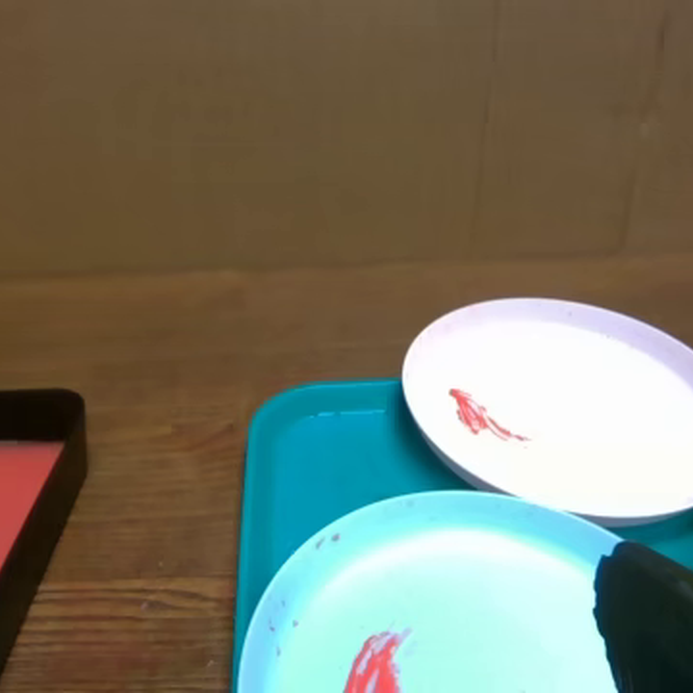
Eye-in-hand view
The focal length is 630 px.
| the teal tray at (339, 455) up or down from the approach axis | Down |
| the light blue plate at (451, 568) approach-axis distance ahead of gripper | 14.3 centimetres |
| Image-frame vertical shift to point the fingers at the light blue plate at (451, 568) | Down |
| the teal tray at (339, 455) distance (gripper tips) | 27.3 centimetres |
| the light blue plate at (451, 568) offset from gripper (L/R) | 7.2 centimetres right |
